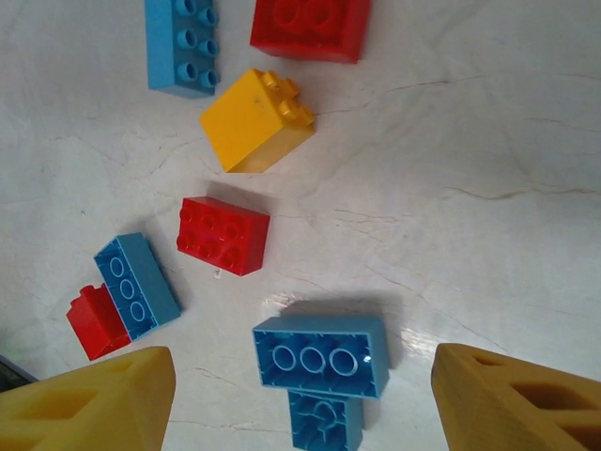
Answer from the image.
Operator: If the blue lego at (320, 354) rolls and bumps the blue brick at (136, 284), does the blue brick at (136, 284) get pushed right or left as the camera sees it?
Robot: left
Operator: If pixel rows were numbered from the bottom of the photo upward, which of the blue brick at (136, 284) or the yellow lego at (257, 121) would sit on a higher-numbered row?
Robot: the yellow lego
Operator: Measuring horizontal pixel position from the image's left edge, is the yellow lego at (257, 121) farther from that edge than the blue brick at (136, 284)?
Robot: yes
